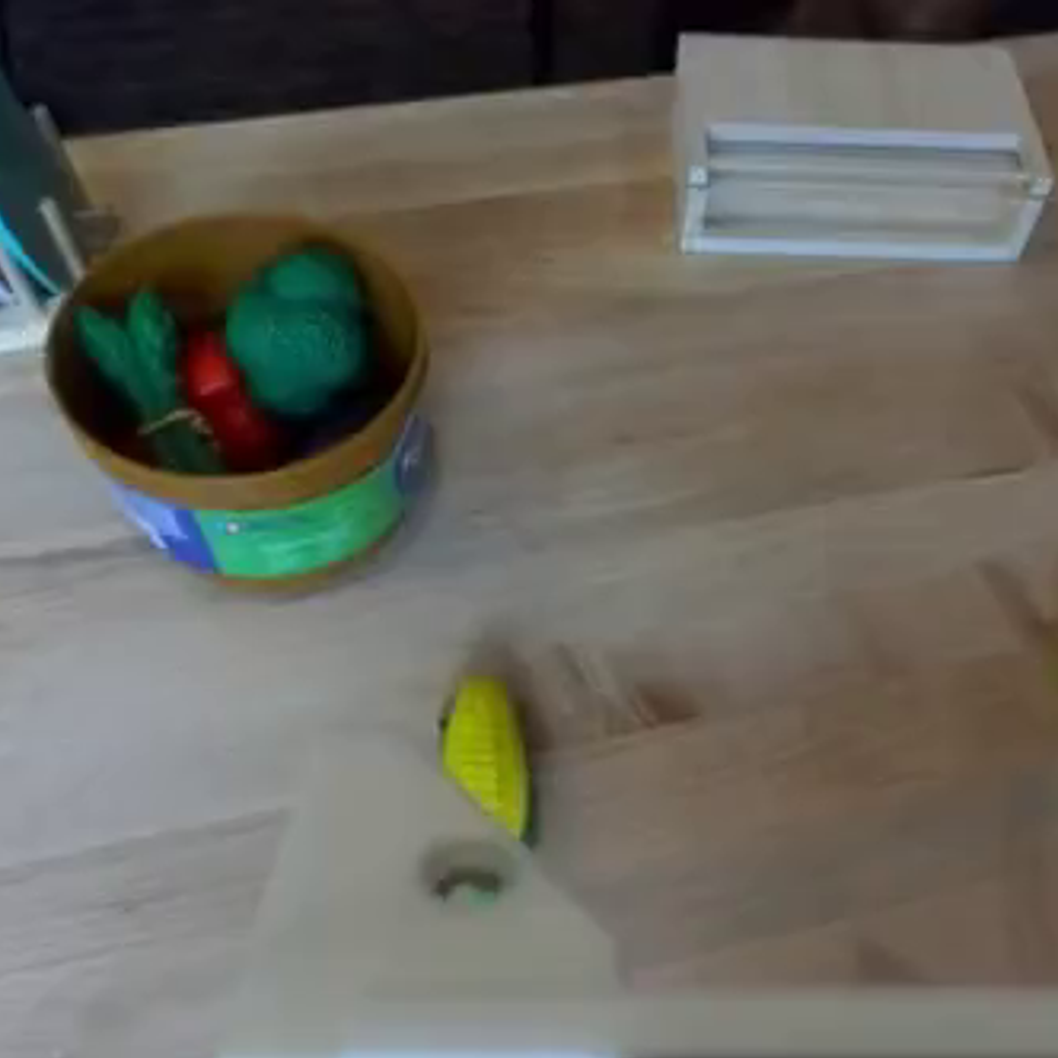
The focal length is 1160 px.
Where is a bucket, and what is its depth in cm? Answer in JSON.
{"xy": [275, 527], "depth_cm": 43.3}
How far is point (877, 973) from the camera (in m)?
0.426
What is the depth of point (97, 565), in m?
0.494
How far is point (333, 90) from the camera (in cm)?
207.2
